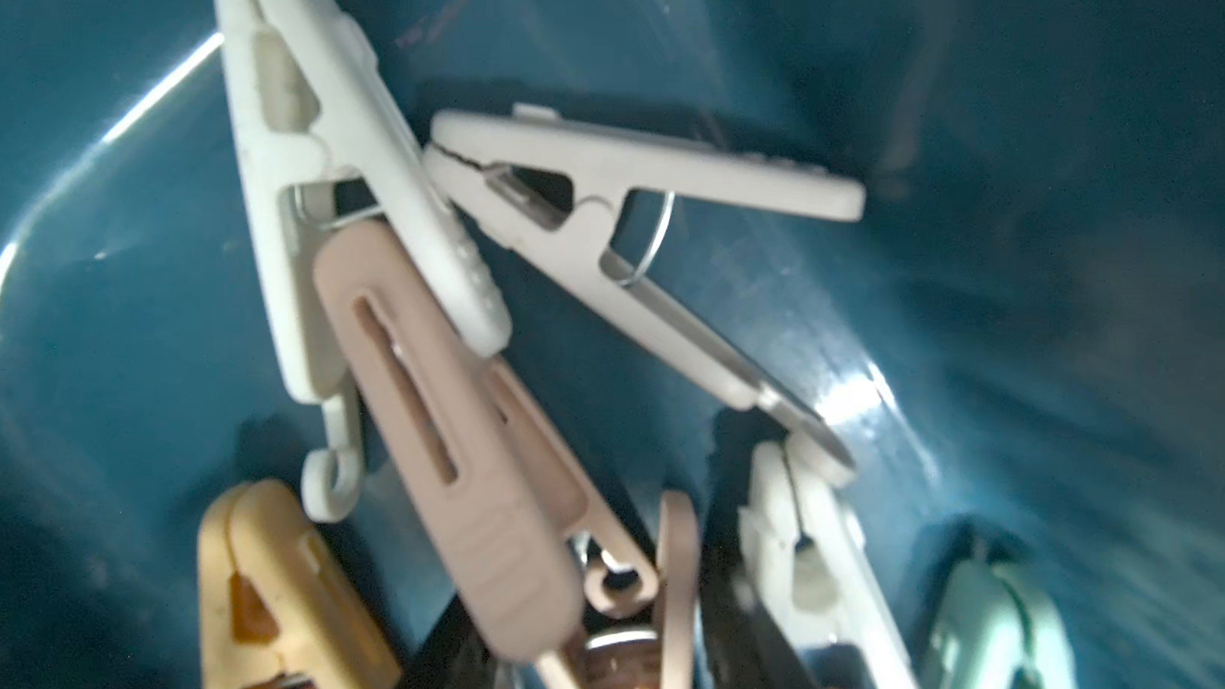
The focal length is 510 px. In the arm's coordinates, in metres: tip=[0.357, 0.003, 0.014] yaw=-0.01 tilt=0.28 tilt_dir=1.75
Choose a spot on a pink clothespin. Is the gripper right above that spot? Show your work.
Pink clothespin: pixel (624, 680)
Going straight down, the gripper lands at: (592, 580)
Offset right in the image: about 0.006 m
Offset up in the image: about -0.011 m
Image right, in the arm's axes = (cos(yaw), sin(yaw)) = (cos(-0.01), sin(-0.01)) = (1.000, -0.010)
Image up, in the arm's axes = (-sin(yaw), cos(yaw)) = (0.010, 1.000)
Move = offset right * image right + offset up * image up = 0.006 * (1.000, -0.010) + (-0.011) * (0.010, 1.000) = (0.006, -0.011) m
New position = tip + move = (0.357, 0.003) + (0.006, -0.011) = (0.363, -0.008) m
Length of the move = sqrt(0.006^2 + (-0.011)^2) = 0.013 m
Lined up (within 0.02 m)? 0.013 < 0.02, so yes
